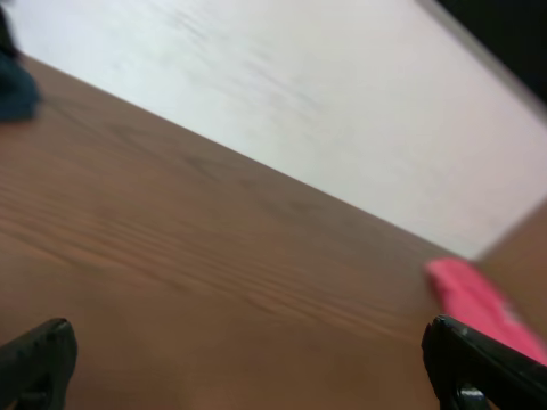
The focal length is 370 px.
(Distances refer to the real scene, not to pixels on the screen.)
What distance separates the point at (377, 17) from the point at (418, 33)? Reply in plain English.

I get 8.6cm.

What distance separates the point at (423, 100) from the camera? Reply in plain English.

69.6cm from the camera.

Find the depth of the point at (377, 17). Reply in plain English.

About 58.0cm.

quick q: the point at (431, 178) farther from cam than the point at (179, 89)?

Yes

